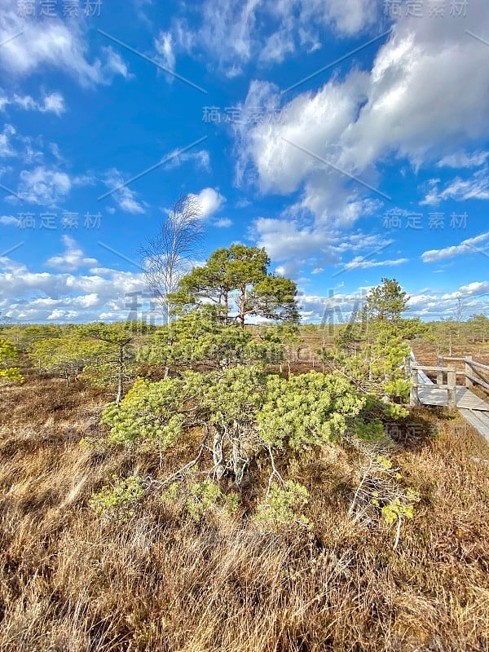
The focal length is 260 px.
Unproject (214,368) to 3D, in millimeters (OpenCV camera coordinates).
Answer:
(-504, 725, 4332)

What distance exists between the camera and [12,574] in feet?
8.17

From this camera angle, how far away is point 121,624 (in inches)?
81.9

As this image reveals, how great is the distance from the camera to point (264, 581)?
2.51 meters

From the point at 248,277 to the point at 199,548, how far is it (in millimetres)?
9205

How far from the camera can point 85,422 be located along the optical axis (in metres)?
8.24

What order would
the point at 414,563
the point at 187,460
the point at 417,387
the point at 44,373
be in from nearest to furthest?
the point at 414,563, the point at 187,460, the point at 417,387, the point at 44,373

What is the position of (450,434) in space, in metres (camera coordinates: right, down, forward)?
(5.14, 2.72, 6.38)

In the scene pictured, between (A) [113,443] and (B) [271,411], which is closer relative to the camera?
(B) [271,411]

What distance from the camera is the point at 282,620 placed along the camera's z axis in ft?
7.02

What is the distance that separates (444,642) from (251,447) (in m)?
3.72

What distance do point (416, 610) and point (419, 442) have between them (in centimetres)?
493

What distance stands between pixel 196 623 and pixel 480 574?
9.54 ft

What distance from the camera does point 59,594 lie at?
2318mm

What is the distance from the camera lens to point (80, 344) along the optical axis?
12523 millimetres

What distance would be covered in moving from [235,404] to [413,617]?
249 centimetres

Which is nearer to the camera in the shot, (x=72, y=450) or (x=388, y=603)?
(x=388, y=603)

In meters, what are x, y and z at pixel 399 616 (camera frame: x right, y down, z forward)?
(1.39, 2.61, 2.29)

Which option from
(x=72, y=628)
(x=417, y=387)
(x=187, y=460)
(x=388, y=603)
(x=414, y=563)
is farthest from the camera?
(x=417, y=387)

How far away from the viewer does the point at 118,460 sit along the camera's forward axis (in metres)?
5.62

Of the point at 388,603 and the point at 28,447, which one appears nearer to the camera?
the point at 388,603

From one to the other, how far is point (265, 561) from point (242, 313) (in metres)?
9.38

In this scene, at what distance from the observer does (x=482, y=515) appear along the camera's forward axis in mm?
3514
